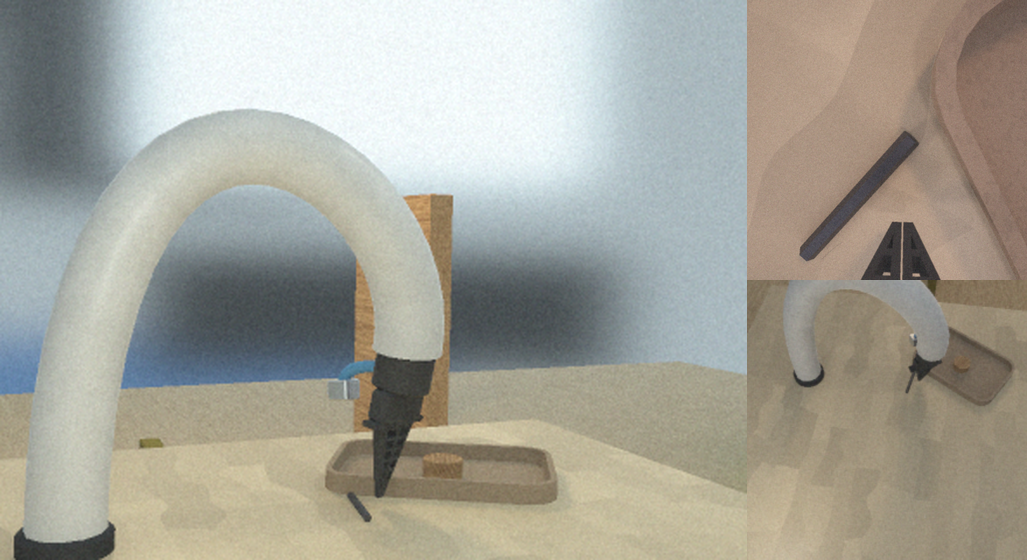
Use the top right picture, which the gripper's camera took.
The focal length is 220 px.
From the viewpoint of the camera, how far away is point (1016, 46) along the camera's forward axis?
0.095 m

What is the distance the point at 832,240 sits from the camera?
121 millimetres

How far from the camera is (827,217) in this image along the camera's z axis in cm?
11.4

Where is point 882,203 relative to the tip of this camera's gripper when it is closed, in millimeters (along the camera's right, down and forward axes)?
(-9, -8, 12)

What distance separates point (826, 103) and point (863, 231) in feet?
0.228

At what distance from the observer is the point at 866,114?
0.110m

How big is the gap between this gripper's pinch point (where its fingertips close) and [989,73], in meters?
0.081

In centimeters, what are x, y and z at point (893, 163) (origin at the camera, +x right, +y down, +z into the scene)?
(0.3, 1.1, 10.3)

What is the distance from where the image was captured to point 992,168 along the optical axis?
0.103m

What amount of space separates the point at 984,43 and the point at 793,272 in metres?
0.153

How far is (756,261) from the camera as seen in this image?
129 millimetres

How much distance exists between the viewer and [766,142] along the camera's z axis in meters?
0.119

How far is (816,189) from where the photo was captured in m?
0.119

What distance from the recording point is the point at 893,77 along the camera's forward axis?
0.349 ft

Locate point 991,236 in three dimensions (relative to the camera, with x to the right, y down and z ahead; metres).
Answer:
(0.053, 0.049, 0.110)

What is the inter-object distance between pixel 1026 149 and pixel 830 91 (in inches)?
3.82

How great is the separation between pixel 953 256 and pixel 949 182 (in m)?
0.040

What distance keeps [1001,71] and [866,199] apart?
0.086 meters

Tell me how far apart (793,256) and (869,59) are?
0.370 feet

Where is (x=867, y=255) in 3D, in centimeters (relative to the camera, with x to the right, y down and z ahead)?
(-1.0, 6.2, 12.0)
